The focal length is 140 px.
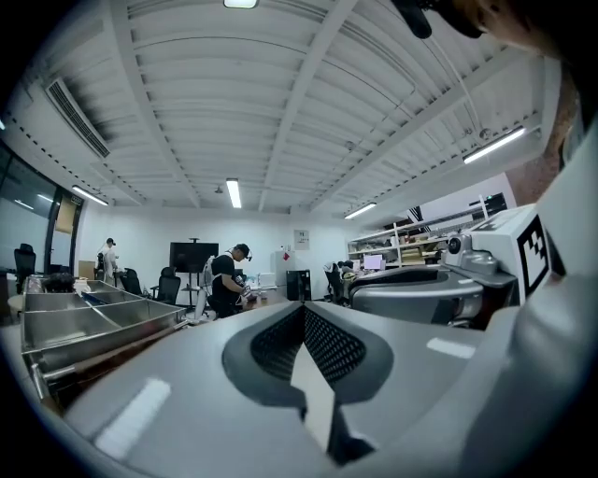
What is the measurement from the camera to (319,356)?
0.260ft

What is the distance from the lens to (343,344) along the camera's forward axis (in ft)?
0.211

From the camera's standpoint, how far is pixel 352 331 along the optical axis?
6.4 cm

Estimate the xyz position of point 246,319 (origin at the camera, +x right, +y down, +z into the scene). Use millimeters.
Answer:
(-35, 58, 76)

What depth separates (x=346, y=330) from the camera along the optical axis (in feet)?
0.216

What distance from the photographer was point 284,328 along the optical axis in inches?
3.30

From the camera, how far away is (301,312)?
0.327ft

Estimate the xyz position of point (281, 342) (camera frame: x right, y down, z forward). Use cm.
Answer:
(-1.3, 7.7, 7.9)

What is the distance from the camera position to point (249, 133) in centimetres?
174.3

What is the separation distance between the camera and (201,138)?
5.381 feet

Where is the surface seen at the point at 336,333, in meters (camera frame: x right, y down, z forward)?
(0.021, 0.064, 0.071)

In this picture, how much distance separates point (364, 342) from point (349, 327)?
14 millimetres

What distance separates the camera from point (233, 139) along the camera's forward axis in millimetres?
1797
